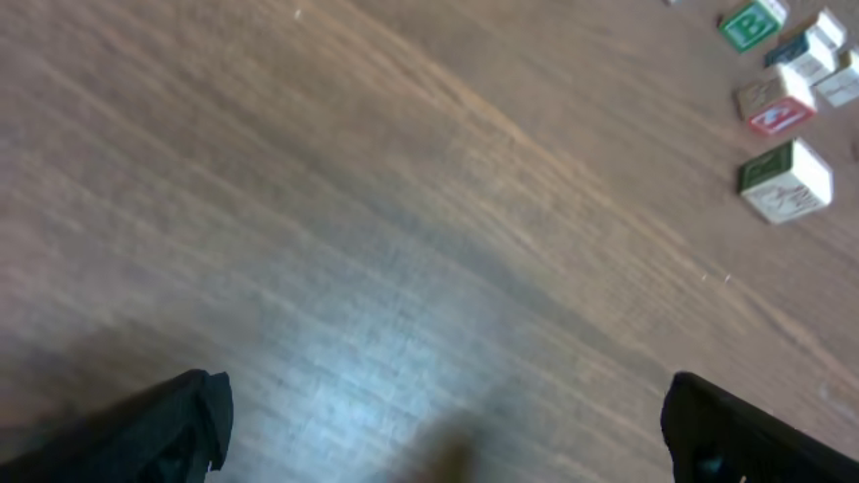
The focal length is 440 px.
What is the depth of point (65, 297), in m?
0.099
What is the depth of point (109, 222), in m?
0.109
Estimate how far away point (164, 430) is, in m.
0.076
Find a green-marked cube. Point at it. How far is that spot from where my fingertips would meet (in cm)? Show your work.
Where the fingertips would meet: at (427, 396), depth ≈ 9.5 cm
Green-marked cube: at (787, 181), depth ≈ 23.2 cm
Ahead = object depth - fingertip depth = 23.2 - 9.5 = 13.7 cm
Right of the fingertips ≈ 19.3 cm
Down from the fingertips ≈ -6.6 cm
Straight-line distance = √(ahead² + right² + down²) = √(13.7² + 19.3² + (-6.6)²) = 24.6 cm
